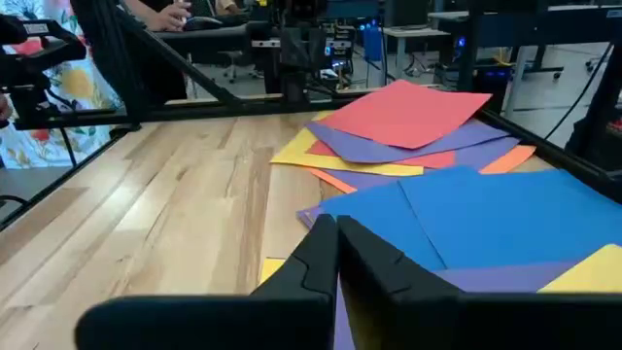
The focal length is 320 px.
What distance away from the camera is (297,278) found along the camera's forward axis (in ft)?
0.21

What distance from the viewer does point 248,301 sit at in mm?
34

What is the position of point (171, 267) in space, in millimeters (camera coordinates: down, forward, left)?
(87, 299, 130)

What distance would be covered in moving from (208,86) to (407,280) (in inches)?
29.11

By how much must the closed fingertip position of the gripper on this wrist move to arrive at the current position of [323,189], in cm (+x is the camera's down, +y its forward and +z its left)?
(-0.2, 30.4, -0.9)

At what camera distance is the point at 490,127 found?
0.56 m

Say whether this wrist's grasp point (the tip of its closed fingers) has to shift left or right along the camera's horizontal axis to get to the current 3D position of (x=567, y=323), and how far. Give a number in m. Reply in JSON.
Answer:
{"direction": "right", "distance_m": 0.018}

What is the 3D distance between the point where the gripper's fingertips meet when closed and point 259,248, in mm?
223

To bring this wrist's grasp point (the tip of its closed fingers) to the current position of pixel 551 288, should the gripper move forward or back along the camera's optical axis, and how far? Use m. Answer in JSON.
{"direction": "forward", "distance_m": 0.149}

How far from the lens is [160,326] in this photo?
0.03 m

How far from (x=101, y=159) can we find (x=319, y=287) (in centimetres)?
60.8

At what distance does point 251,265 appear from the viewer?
297mm

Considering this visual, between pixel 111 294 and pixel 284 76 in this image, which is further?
pixel 284 76

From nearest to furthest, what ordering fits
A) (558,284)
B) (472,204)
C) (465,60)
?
(558,284) → (472,204) → (465,60)

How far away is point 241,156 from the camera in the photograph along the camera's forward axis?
513 millimetres

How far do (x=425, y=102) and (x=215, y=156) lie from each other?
0.46 meters

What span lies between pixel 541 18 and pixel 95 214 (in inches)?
52.60

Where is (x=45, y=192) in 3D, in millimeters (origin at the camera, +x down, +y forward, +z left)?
(24, 450, 379)

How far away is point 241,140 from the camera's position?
0.58 metres

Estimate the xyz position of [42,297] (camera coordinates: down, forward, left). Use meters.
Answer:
(0.107, 0.277, 0.236)

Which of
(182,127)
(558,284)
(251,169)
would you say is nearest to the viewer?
(558,284)

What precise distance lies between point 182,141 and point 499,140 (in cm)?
55.8

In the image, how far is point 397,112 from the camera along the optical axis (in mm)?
645

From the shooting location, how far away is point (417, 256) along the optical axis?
0.977 ft

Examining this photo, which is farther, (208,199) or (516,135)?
(516,135)

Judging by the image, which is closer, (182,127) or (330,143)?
(330,143)

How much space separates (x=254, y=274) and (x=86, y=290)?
0.496 feet
